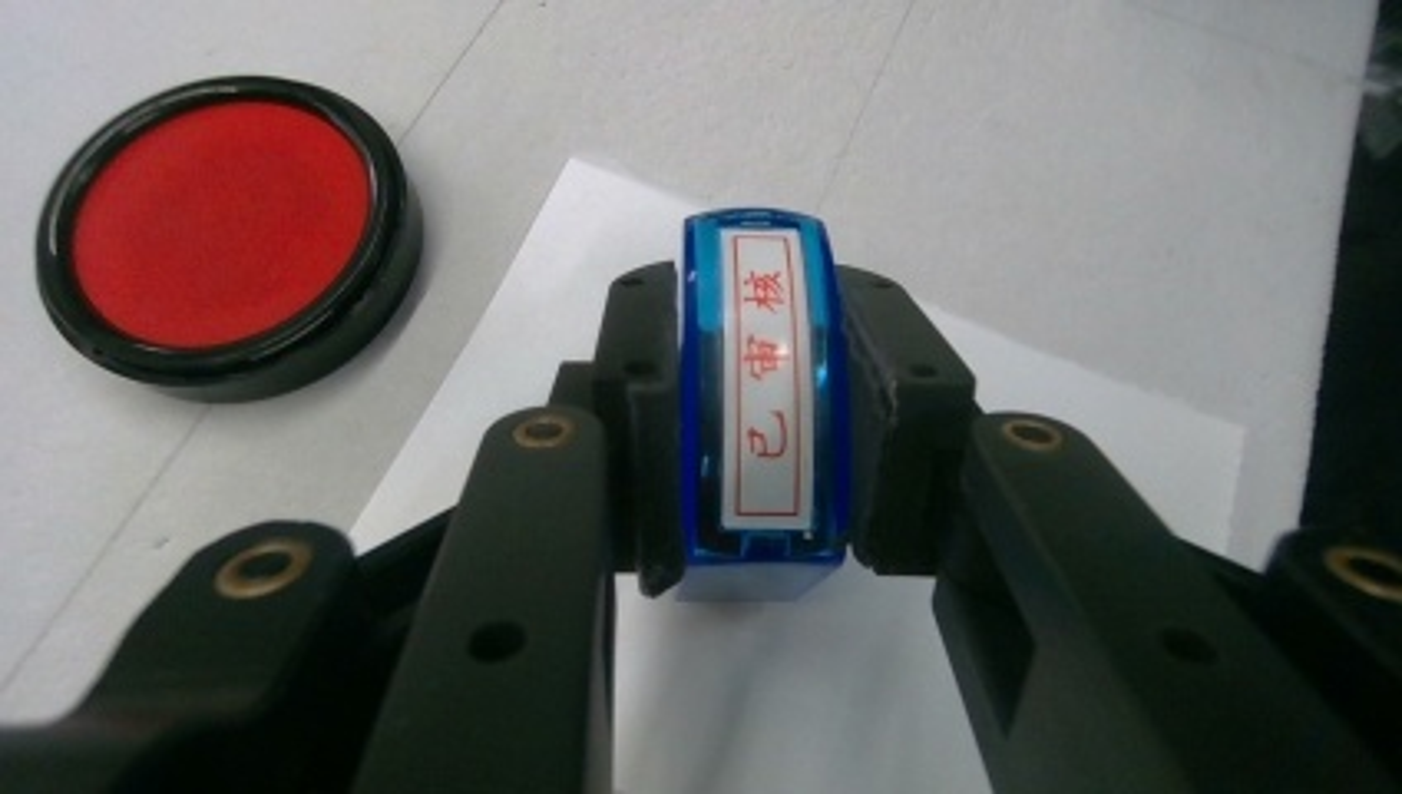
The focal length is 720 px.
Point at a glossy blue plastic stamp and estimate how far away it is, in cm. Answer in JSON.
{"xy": [765, 454], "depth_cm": 8.5}
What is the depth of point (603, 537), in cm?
6.5
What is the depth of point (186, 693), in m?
0.047
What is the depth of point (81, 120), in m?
0.159
